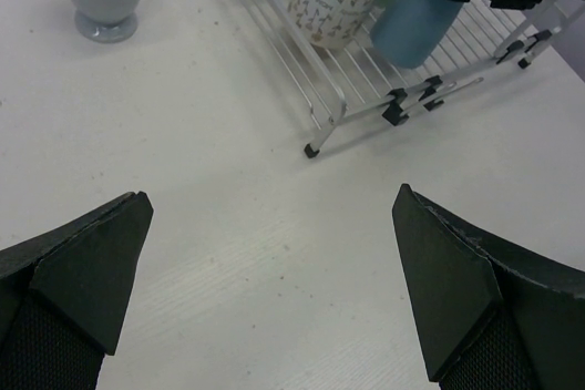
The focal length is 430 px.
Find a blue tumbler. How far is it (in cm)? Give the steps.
Location: (410, 29)
Edge pixels: (390, 7), (438, 41)
Size in pixels = √((438 - 390)² + (41 - 7)²) = 59 px
True size ≈ 6.8 cm
Depth = focal length · true size / size in pixels = 430 · 6.8 / 59 = 49.6 cm
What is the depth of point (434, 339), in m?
0.112
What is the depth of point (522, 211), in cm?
53.0
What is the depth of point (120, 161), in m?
0.410
